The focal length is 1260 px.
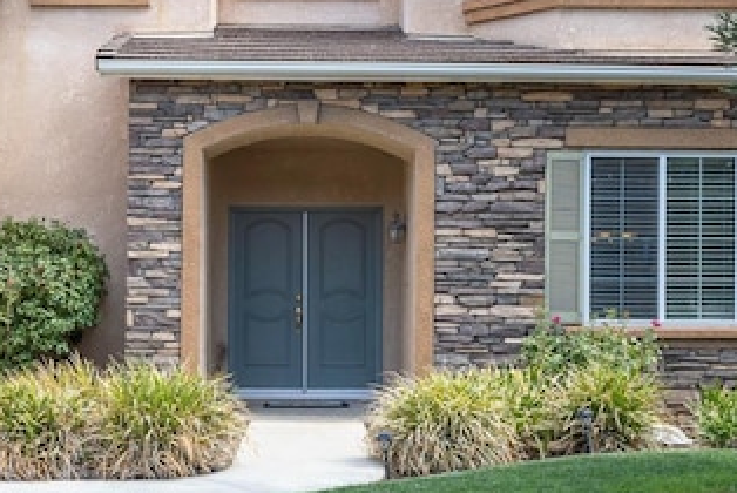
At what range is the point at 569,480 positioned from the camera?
8.22 meters

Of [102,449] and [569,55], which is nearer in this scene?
[102,449]

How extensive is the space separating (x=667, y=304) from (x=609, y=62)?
259 cm

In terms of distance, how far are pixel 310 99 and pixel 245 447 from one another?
3927 mm

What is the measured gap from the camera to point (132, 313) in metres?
13.0

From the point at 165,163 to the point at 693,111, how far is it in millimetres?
5529

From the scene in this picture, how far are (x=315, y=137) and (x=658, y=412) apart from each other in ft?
17.6

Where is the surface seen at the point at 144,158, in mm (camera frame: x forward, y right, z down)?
(13154, -2332, -912)

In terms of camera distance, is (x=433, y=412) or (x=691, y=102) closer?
(x=433, y=412)

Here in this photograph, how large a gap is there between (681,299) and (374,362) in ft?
13.9

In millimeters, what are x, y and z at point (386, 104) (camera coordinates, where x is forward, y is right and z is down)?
(13387, 178, -1475)

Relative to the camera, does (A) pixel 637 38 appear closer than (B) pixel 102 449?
No

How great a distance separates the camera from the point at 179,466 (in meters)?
9.85

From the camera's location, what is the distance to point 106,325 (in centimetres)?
1449

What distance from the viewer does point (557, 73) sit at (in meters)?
13.1

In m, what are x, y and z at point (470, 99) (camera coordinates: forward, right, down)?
(13.42, 1.06, -1.52)

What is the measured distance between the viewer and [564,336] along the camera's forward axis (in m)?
13.0

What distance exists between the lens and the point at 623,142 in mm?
13446

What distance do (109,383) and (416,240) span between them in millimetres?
4189

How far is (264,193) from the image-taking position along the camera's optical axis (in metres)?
16.1

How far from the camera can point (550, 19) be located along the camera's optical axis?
14.2 meters
